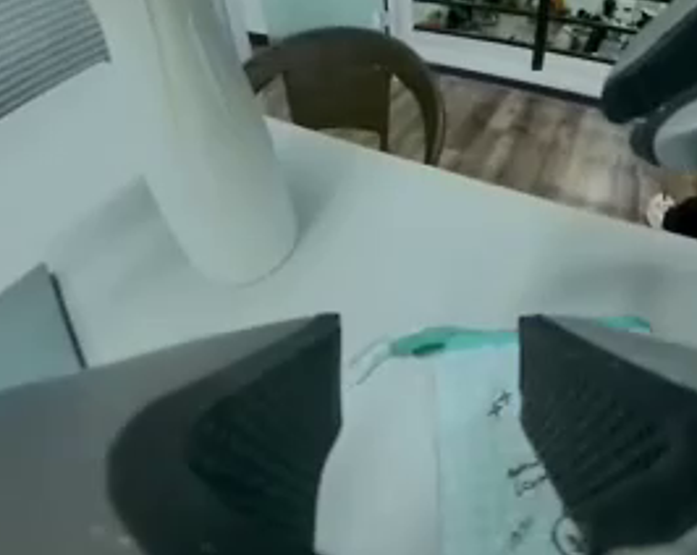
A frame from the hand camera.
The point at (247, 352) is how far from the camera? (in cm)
8.1
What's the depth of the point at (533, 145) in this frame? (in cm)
143.1
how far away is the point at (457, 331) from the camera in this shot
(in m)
0.251
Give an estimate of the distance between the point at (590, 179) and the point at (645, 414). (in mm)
1521
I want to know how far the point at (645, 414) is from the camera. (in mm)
58
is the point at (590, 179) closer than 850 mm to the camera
No.
